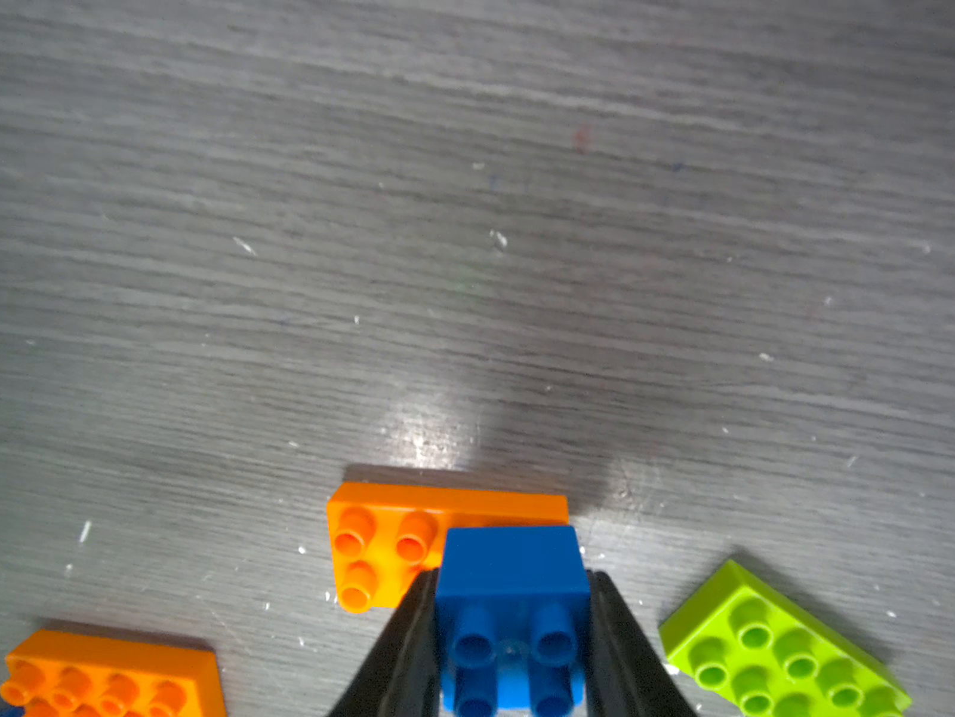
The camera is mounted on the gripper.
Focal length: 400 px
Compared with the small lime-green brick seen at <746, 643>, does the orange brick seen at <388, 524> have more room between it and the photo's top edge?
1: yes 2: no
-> 2
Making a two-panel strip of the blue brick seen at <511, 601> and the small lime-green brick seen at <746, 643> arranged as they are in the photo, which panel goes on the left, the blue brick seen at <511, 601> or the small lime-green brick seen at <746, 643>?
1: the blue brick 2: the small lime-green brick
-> 1
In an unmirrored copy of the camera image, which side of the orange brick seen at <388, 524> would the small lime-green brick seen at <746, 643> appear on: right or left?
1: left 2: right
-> 2
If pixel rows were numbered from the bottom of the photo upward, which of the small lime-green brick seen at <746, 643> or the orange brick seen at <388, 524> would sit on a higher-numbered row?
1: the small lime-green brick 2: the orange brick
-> 2
